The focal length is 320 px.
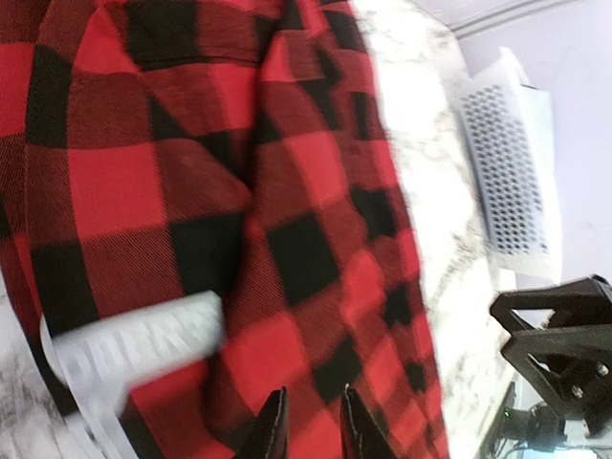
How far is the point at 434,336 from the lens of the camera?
0.299 metres

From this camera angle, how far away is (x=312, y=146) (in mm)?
173

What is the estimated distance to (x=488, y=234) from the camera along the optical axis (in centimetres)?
44.7

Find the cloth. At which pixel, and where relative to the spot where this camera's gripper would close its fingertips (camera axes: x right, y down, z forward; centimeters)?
(311, 426), offset (-0.1, 5.6, 7.1)

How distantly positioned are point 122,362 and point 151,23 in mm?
158

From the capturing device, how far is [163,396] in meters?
0.118

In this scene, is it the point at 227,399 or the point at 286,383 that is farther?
the point at 286,383

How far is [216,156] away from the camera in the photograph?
0.146 m

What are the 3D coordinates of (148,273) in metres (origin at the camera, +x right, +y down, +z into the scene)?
(-0.068, 0.016, 0.122)

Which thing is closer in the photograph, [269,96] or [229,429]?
[229,429]

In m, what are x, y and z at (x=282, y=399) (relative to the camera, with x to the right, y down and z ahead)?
(-0.008, 0.047, 0.084)

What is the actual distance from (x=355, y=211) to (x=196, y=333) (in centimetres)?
11.6

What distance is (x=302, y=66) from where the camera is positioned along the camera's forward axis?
191 millimetres

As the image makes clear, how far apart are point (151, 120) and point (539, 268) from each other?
48.1cm

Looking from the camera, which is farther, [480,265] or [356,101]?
[480,265]

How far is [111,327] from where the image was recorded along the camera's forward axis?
0.108 m

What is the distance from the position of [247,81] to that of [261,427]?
16.7 cm

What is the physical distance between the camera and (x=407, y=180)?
0.949ft
